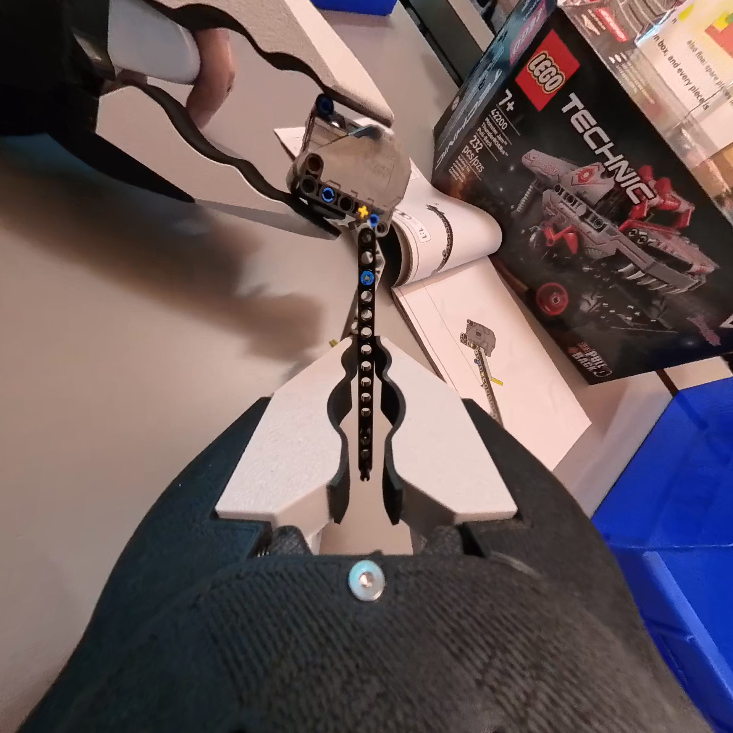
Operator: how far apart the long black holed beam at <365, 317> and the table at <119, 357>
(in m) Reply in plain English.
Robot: The distance from the long black holed beam at <365, 317> to the table at <119, 357> is 0.139 m.
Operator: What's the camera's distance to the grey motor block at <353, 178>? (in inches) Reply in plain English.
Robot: The camera is separated from the grey motor block at <353, 178> by 5.0 in.
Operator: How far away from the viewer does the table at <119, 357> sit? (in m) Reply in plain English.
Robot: From where the picture was taken, the table at <119, 357> is about 0.168 m away.
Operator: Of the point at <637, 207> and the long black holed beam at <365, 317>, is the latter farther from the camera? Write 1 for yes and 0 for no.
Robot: 0
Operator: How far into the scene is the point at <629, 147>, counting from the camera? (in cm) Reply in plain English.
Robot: The point at <629, 147> lies at roughly 20.3 cm from the camera.
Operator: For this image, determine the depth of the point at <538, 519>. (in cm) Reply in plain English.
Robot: The distance from the camera to the point at <538, 519> is 6.2 cm.
